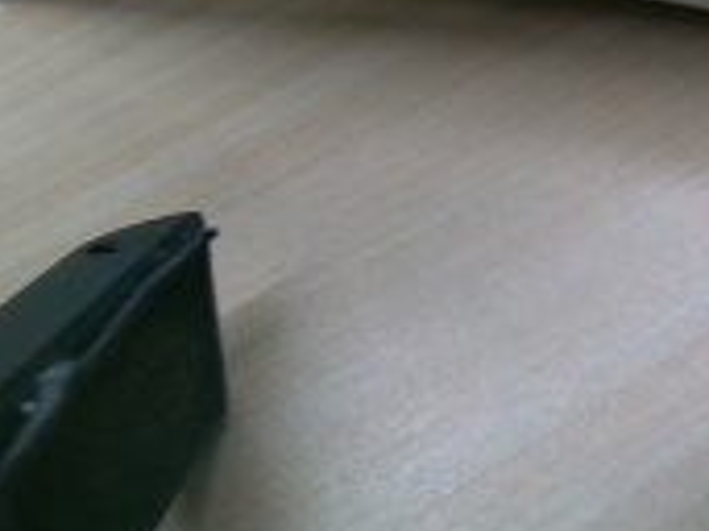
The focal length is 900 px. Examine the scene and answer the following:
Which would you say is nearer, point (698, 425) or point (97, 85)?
point (698, 425)

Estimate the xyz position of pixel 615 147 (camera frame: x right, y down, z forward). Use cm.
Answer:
(3.3, -1.5, 11.1)

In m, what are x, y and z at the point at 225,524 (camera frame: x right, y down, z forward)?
(-0.013, 0.027, 0.102)

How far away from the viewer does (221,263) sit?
11.4cm

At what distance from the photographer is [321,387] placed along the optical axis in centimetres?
10.6

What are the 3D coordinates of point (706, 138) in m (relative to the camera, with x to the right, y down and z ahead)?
(0.045, -0.016, 0.109)

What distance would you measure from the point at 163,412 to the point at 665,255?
59mm

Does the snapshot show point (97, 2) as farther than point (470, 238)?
Yes

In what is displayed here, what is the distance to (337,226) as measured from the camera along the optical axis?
4.45 inches

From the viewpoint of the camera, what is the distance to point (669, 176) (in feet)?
0.355

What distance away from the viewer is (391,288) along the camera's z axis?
10.9cm

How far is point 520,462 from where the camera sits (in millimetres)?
99

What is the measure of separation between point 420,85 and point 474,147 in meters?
0.012

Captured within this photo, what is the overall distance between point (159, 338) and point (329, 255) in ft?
0.116

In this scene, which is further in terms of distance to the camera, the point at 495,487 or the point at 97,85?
the point at 97,85

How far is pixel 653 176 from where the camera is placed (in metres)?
0.109

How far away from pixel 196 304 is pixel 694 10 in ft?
0.257

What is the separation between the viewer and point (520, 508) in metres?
0.097

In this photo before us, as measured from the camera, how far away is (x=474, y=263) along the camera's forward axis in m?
0.108

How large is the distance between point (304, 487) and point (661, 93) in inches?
2.58

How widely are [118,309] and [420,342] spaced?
4.0cm
